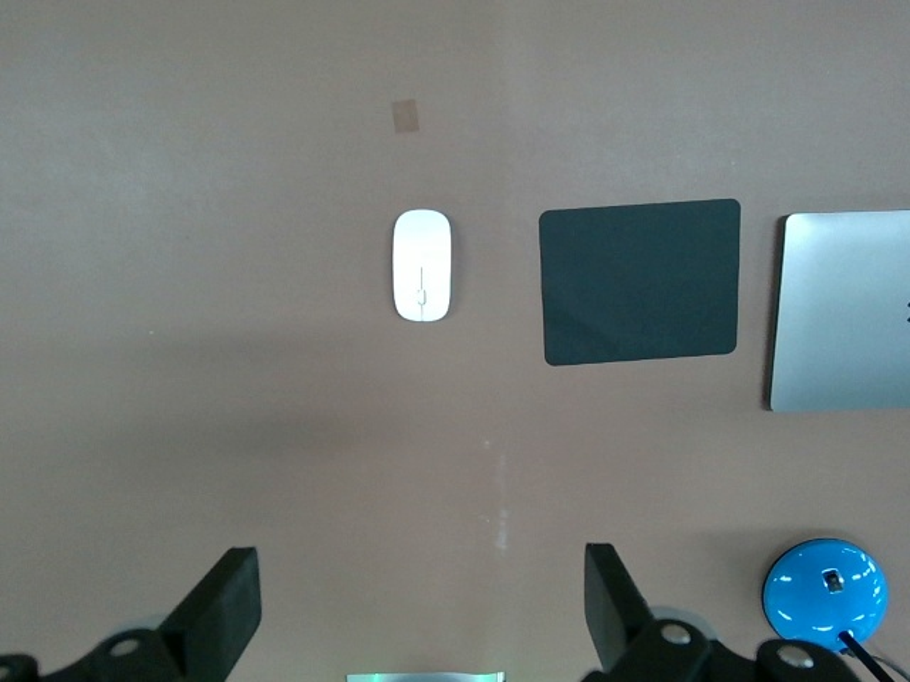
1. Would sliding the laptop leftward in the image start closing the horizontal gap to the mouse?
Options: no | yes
yes
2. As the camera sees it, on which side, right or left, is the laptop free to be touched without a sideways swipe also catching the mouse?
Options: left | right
right
